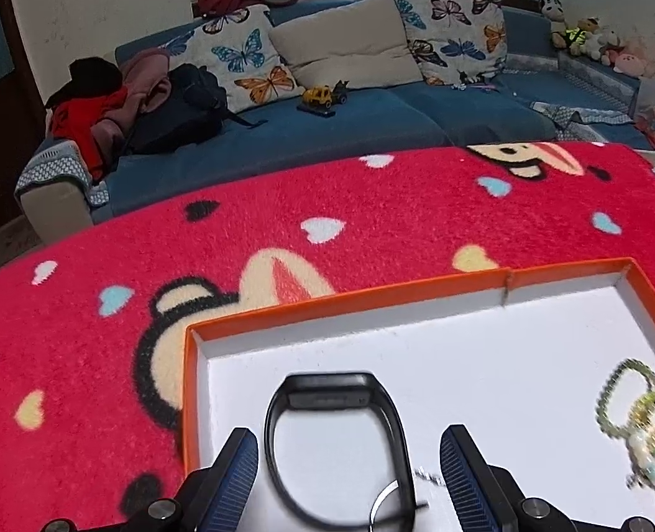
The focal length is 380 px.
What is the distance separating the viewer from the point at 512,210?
1.091 ft

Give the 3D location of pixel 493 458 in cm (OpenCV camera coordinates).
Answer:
(9.2, 10.4, 17.8)

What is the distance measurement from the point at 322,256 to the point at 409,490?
0.186 m

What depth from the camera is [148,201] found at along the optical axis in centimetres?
110.8

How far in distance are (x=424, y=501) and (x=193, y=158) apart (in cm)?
129.0

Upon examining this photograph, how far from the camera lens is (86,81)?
3.701 feet

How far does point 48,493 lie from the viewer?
17.1 centimetres

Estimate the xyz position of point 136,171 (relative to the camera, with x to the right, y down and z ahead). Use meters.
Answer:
(-0.679, -0.363, 1.224)

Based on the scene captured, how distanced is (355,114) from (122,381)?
133.8cm

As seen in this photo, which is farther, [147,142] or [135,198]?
[147,142]

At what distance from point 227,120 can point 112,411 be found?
1.439 meters

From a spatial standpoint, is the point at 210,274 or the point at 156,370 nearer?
the point at 156,370

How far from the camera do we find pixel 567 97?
163.5cm

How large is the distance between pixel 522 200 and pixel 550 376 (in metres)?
0.198

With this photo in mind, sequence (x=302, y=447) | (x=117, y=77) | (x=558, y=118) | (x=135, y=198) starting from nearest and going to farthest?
(x=302, y=447), (x=135, y=198), (x=117, y=77), (x=558, y=118)

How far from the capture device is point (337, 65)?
1594 mm

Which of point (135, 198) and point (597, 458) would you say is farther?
point (135, 198)

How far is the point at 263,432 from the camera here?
0.197 meters

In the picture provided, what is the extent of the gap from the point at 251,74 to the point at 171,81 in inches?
14.08

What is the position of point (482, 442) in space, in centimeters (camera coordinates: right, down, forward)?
(8.7, 9.7, 18.5)

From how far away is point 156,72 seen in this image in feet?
4.244

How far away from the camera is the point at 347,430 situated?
0.643 feet

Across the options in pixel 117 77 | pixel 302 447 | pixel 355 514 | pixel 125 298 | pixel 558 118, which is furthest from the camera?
pixel 558 118
